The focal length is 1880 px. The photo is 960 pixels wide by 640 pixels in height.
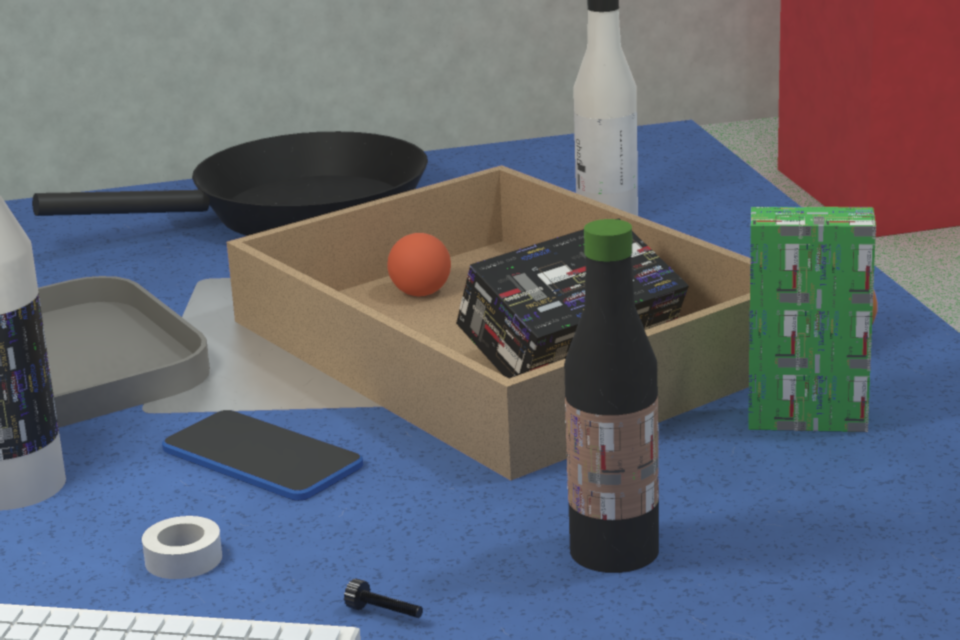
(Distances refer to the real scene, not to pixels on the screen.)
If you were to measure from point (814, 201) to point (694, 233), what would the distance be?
276.4 cm

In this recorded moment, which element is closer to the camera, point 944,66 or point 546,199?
point 546,199

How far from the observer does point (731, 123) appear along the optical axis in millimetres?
5113

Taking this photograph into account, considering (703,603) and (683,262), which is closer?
(703,603)

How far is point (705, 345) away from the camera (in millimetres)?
1447

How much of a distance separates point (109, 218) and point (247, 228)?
172 millimetres

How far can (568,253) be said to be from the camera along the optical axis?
60.25 inches

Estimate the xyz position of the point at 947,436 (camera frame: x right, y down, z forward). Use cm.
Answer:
(34.7, 8.6, 139.8)

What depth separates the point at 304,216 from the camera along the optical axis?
5.965 ft

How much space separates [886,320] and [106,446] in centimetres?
65.8

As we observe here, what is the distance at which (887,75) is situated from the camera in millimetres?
4120

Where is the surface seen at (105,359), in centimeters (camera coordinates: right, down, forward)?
(-31.6, 3.3, 159.1)

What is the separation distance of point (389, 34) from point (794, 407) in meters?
3.538

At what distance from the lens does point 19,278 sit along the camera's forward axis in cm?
130.8

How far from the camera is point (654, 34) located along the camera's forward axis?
196.22 inches

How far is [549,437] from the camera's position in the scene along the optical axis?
137.4cm

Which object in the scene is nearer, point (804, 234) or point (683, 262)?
point (804, 234)
